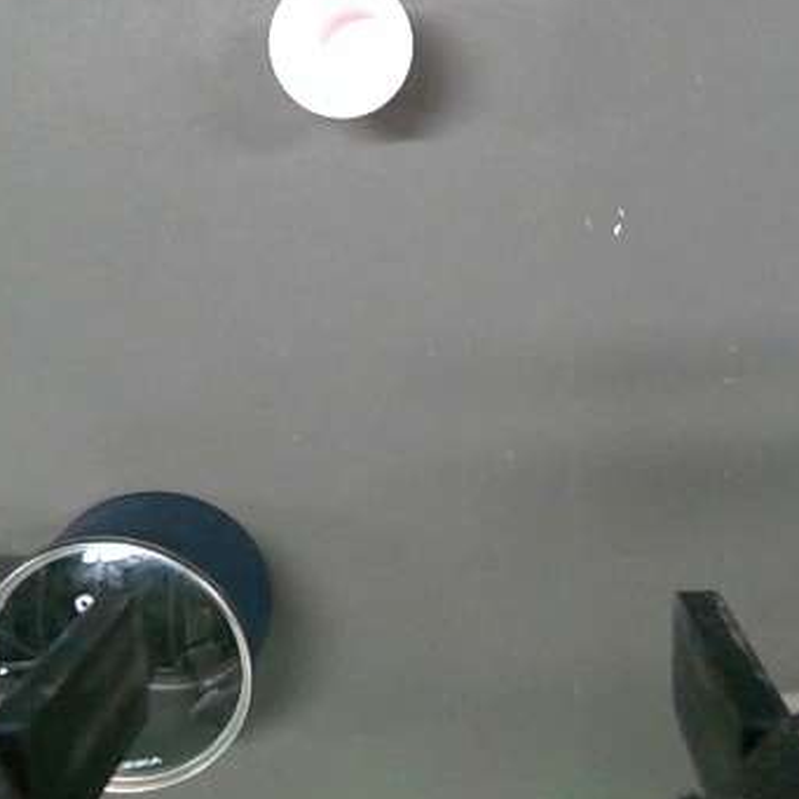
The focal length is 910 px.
(1) Is the pink cup beyond where the jaws end up after a 50 cm advance along their pointing direction?
Solution: no
(2) In this camera frame, is the pink cup above or below where the gripper is pointing, i.e. should it move up or down? Tell me briefly.
Solution: Up, in the image.
